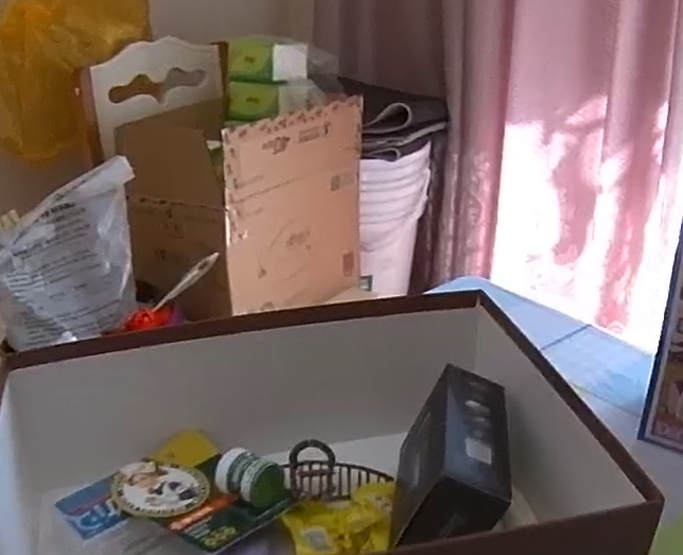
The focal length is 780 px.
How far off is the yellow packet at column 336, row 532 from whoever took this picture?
~0.478 meters
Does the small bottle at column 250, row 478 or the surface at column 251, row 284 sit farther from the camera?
the surface at column 251, row 284
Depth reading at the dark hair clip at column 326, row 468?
~0.513 meters
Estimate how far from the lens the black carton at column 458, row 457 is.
~0.430 meters
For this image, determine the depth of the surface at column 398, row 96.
~1.760 meters
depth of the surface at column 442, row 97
~1.846 meters
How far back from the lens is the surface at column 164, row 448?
~0.542 meters
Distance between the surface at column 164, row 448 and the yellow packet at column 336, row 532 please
~0.144 meters
